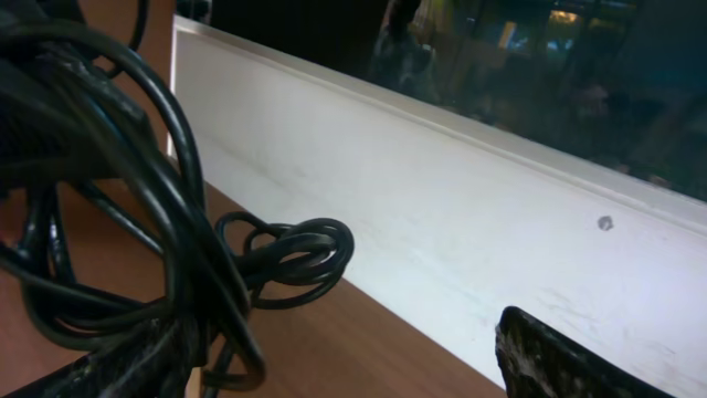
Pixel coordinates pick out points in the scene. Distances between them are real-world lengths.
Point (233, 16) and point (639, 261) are 1057 millimetres apart.
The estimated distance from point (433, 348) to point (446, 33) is 562 millimetres.
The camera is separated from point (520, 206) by 535 millimetres.
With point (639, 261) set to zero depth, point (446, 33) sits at 157 millimetres.
